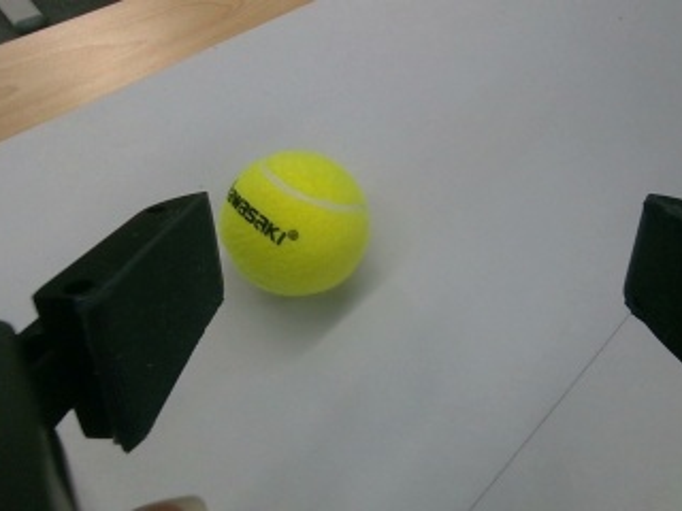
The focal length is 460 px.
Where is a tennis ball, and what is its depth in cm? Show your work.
Pixel: (295, 213)
Edge pixels: (294, 152), (294, 294)
Span in pixels = 294 − 152 = 142 px
Physical span ≈ 6.1 cm
Depth = focal length × physical span / span in pixels = 460 × 6.1 / 142 = 19.8 cm
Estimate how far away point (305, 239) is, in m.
0.184
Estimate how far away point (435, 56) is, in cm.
32.4
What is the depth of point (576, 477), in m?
0.211
